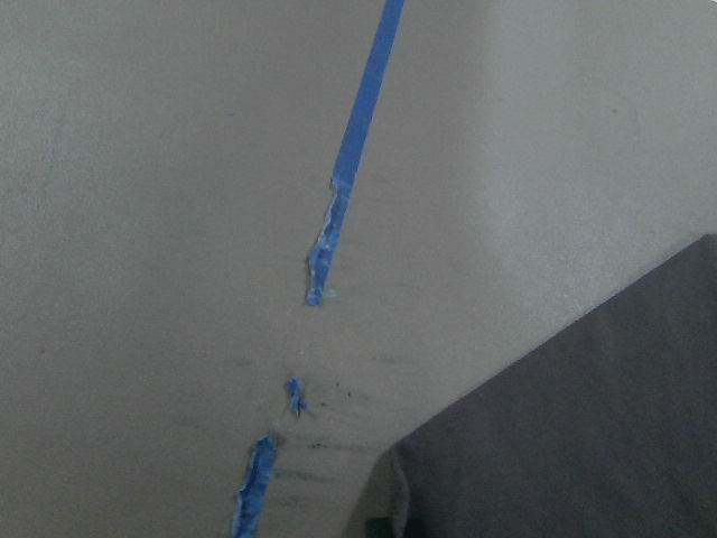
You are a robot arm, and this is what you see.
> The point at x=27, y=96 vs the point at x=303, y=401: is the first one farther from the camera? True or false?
true
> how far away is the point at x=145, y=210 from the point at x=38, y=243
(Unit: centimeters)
4.0 cm
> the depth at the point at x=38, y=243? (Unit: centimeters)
19.7 cm
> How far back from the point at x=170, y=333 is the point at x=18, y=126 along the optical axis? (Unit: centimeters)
3.6 cm
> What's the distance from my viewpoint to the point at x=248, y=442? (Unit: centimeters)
17.1 cm
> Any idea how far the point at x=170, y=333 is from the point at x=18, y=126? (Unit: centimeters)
12.1 cm
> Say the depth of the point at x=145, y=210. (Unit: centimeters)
20.9 cm
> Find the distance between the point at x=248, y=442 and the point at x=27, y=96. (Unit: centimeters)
18.2 cm
